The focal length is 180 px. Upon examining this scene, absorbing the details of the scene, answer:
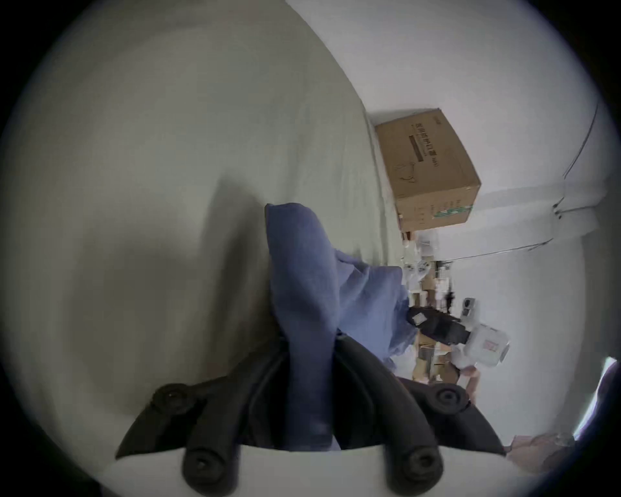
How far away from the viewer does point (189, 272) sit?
0.214 feet

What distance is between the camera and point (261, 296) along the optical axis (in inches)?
3.80

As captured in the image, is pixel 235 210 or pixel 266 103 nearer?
pixel 235 210

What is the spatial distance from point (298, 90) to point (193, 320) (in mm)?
253

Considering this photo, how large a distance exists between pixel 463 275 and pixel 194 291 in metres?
3.078

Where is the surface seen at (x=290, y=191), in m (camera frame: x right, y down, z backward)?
(-0.015, -0.043, -0.132)

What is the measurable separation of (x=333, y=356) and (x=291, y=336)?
0.071 ft

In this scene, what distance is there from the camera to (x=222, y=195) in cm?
8.4

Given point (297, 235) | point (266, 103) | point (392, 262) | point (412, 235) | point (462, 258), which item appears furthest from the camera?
point (462, 258)

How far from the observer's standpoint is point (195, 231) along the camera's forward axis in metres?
0.070

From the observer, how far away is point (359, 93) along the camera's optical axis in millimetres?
787

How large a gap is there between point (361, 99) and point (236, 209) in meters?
1.188

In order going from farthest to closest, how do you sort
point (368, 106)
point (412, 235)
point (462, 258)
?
1. point (462, 258)
2. point (412, 235)
3. point (368, 106)

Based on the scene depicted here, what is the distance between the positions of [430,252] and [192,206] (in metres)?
1.678

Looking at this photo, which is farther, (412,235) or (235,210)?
(412,235)

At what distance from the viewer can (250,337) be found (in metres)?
0.085

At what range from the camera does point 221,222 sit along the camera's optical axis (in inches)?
3.22

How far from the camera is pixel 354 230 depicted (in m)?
0.238

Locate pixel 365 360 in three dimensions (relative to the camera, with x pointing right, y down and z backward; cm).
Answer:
(2.3, 4.6, -6.5)

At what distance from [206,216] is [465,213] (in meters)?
1.337

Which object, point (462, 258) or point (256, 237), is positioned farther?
point (462, 258)

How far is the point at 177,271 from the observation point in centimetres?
6.1

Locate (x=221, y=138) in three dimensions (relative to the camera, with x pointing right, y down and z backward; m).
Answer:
(-0.050, -0.063, -0.084)
